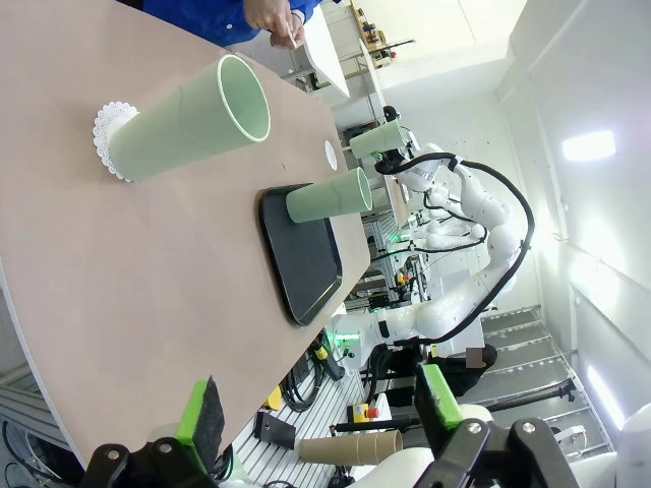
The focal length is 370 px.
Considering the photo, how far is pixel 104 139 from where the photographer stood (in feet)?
1.072

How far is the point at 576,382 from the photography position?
3.255 meters

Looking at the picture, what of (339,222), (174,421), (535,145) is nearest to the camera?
(174,421)

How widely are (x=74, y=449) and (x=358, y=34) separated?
4.785 m

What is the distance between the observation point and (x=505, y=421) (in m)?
3.298

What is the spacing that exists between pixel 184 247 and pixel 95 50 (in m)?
0.265

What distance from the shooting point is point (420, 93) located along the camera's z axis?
437.6cm

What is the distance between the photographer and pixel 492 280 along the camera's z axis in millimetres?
1046

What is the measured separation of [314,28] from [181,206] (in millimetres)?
1352

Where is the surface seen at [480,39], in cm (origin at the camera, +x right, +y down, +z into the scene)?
(218.0, -291.4, 424.2)

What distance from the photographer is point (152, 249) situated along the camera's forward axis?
1.233ft

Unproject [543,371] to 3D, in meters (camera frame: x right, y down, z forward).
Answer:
(2.736, 1.537, 3.857)

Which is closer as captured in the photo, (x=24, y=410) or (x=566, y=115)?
(x=24, y=410)

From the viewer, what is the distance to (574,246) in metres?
3.418

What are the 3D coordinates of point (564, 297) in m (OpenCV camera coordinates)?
(2.989, 0.611, 3.898)

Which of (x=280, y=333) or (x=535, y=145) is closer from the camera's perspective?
(x=280, y=333)

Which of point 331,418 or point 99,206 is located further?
point 331,418

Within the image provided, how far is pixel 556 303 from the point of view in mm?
4161

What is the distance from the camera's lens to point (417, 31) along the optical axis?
172.91 inches

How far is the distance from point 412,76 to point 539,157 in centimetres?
188.6

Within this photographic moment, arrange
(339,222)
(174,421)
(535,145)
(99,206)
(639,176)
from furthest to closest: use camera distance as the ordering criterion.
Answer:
(535,145) → (639,176) → (339,222) → (174,421) → (99,206)

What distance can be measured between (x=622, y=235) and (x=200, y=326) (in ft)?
10.877

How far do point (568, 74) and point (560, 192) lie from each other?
1.388 m
